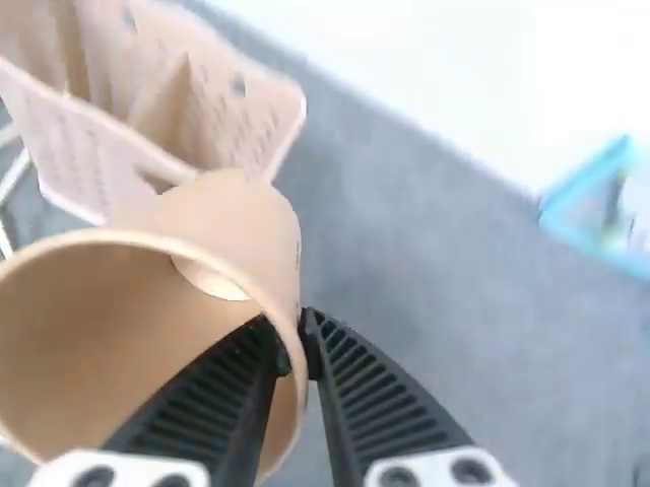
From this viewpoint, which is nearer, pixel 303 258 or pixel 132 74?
pixel 132 74

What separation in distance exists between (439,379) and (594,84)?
288mm

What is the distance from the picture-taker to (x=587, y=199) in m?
0.475

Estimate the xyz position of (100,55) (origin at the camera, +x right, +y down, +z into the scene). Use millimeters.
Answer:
(-145, -117, 284)

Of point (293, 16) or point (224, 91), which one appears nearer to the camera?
point (224, 91)

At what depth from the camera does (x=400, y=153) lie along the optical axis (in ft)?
1.549

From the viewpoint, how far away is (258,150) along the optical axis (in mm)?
307

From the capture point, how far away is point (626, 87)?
1.261 ft

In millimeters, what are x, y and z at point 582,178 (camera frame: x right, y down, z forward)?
(248, -66, 461)

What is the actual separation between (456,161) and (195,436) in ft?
1.517

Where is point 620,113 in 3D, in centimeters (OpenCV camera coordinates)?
(25.1, -11.5, 40.4)

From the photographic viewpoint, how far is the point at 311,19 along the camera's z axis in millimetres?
424

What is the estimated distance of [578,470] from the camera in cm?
43.5

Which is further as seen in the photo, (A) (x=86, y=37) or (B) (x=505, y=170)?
(B) (x=505, y=170)

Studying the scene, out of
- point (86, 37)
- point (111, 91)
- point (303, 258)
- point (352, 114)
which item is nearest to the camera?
point (86, 37)

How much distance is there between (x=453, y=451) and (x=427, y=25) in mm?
392

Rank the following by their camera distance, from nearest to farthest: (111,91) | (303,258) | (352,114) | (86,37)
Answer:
(86,37), (111,91), (303,258), (352,114)

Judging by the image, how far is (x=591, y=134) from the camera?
0.431 m

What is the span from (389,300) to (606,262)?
30.3 cm

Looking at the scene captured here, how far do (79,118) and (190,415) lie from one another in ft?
0.599

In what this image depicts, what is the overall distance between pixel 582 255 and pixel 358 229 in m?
0.287

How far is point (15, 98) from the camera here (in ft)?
0.734

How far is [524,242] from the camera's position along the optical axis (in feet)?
1.643
